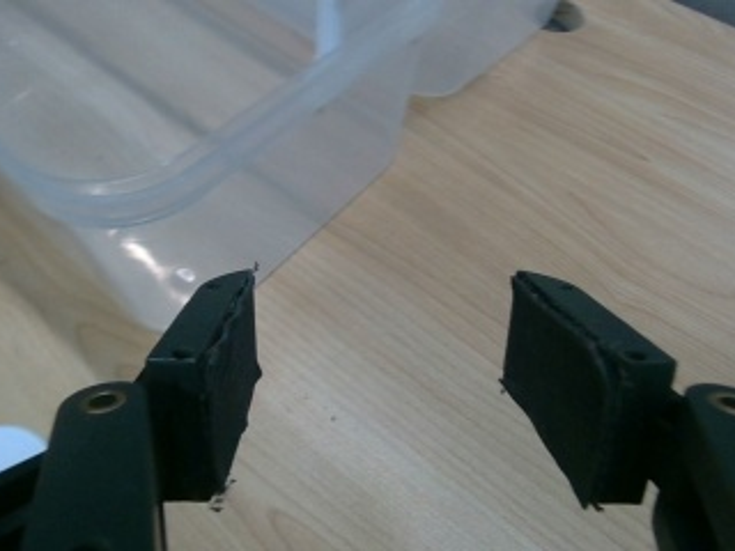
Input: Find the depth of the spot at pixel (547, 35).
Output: Approximately 36.7 centimetres
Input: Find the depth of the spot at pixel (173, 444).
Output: Approximately 7.1 centimetres
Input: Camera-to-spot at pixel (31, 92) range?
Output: Approximately 28.0 centimetres
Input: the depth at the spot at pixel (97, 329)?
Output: Approximately 21.3 centimetres
